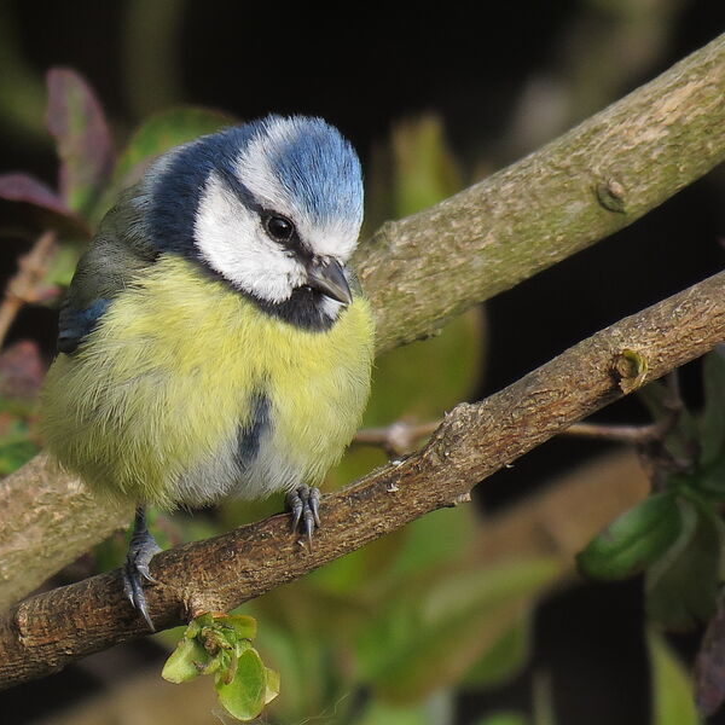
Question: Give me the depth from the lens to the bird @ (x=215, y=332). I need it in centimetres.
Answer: 28.3 centimetres, roughly.

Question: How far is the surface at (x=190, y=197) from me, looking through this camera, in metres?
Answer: About 0.304 metres from the camera.

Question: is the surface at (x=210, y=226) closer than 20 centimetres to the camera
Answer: No.

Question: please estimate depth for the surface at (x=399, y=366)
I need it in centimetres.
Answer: Approximately 32.4 centimetres.

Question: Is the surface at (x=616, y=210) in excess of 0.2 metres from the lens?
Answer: Yes.

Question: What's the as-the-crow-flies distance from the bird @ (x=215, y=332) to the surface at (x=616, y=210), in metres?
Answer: My estimate is 0.069 metres.

